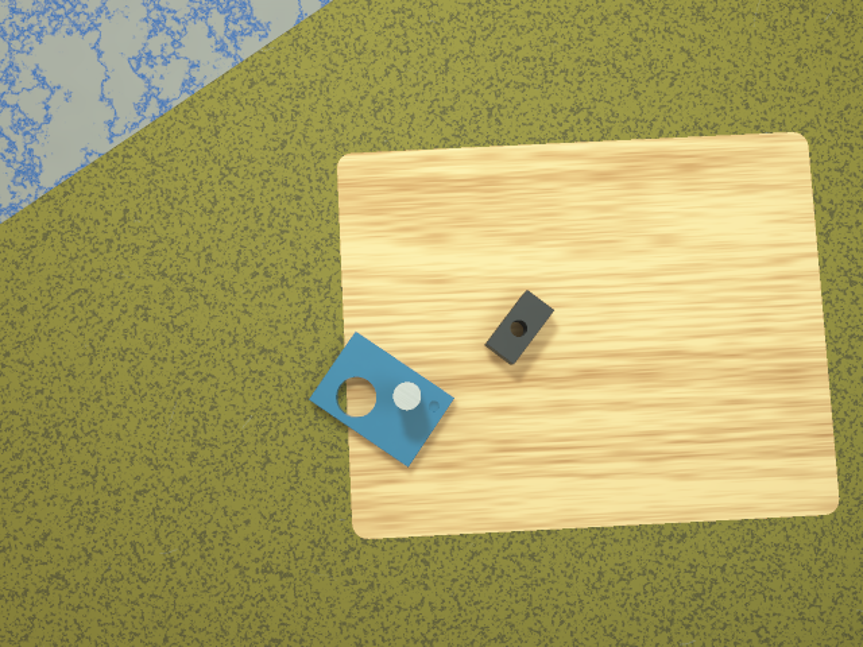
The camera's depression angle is 86 degrees.
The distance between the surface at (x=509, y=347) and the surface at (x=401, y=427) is 13 centimetres.
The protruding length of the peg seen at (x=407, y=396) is 5 centimetres.
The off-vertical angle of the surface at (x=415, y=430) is 90 degrees.
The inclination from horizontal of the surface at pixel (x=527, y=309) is 0 degrees.
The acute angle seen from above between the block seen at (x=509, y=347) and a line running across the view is 53 degrees.
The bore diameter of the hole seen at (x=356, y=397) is 4 centimetres.
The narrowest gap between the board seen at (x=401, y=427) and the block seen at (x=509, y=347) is 6 centimetres.
